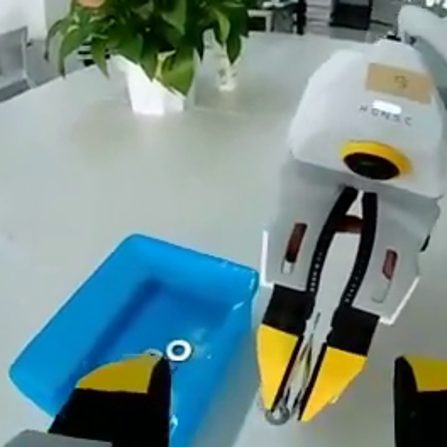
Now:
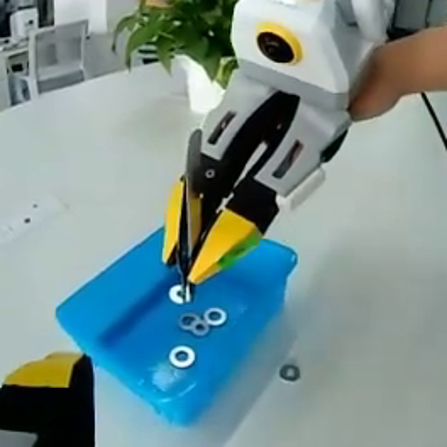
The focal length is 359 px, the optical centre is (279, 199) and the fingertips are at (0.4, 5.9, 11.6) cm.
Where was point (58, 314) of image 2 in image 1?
[13, 372]
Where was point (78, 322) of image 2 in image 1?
[35, 377]
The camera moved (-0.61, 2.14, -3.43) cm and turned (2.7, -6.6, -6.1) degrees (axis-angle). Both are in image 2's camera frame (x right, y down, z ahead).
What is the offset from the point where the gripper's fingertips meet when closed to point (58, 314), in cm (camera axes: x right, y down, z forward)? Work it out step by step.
Same point in image 1: (13, 372)
Lens distortion: too large to triangulate
Estimated depth ≈ 21.1 cm
Right of the camera ≈ -15.8 cm
Down from the camera ≈ 8.2 cm
From the fingertips = (right, down, depth) − fingertips = (-15.8, 8.2, 21.1) − (0.4, 5.9, 11.6) = (-16.2, 2.3, 9.5) cm
Would closing now pinch that exact spot? no
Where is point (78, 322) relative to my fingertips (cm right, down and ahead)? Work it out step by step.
Same point in image 1: (35, 377)
Lens distortion: too large to triangulate
Estimated depth ≈ 23.1 cm
Right of the camera ≈ -15.3 cm
Down from the camera ≈ 9.4 cm
From the fingertips = (right, down, depth) − fingertips = (-15.3, 9.4, 23.1) − (0.4, 5.9, 11.6) = (-15.7, 3.5, 11.5) cm
Would closing now pinch that exact spot? no
